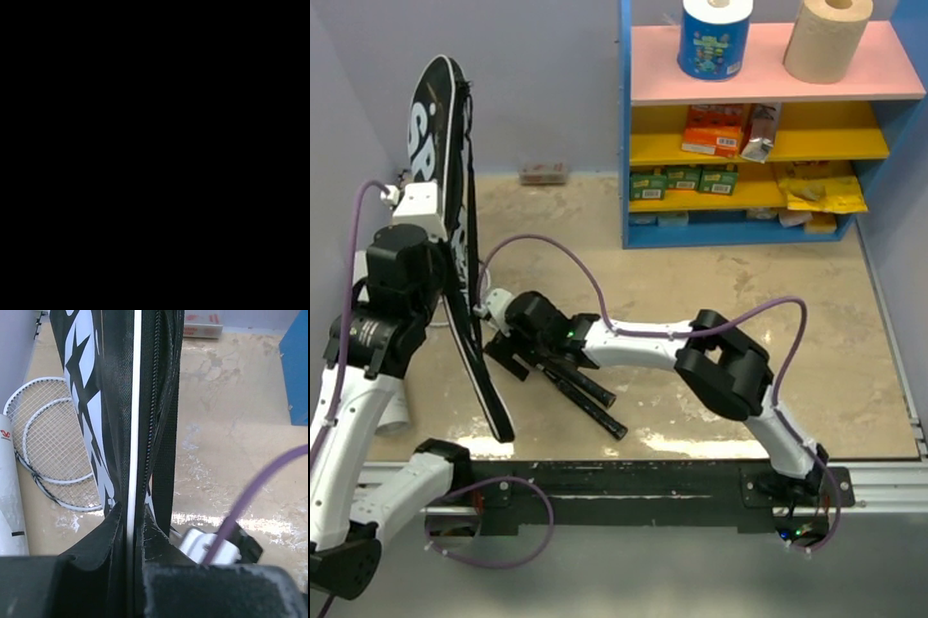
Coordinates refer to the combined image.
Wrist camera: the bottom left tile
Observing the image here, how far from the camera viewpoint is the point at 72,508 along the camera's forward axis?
17.12 inches

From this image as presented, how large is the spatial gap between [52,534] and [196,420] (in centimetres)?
33.8

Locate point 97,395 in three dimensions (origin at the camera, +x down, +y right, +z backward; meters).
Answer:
(-0.046, -0.038, -0.167)

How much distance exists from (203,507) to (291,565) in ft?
0.560

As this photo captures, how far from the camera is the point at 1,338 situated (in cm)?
48.3

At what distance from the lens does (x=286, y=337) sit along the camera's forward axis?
0.527 metres

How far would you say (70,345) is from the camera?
206mm

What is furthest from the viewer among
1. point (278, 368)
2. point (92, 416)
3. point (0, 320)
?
point (278, 368)

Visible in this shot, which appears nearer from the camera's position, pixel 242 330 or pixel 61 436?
pixel 61 436

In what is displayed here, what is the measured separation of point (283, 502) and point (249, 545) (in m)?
0.181

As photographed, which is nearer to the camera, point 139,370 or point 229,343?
point 139,370

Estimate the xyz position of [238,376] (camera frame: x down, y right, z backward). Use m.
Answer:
(-0.183, 0.177, -0.530)

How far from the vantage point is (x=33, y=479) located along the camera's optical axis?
454 mm

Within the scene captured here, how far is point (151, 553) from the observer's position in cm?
7.6

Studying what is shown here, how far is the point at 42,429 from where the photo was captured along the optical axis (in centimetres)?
48.5

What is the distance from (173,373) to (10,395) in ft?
1.653

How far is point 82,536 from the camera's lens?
1.391 feet
